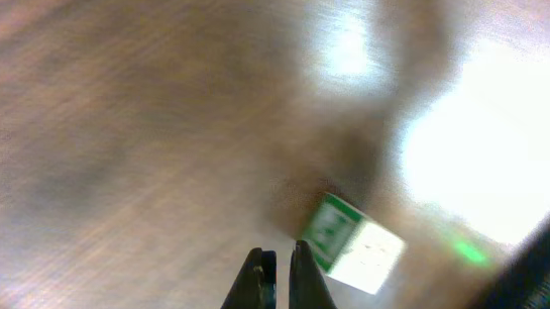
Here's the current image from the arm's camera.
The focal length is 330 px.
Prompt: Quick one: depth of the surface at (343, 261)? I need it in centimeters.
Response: 15.0 centimeters.

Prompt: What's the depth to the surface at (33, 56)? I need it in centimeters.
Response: 9.9 centimeters.

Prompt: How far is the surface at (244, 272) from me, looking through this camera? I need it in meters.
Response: 0.079 meters.

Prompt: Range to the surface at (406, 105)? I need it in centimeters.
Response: 17.0 centimeters.

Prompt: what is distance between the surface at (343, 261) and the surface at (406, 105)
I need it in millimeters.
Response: 85 millimeters.

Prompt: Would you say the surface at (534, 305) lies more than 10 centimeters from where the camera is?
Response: Yep.

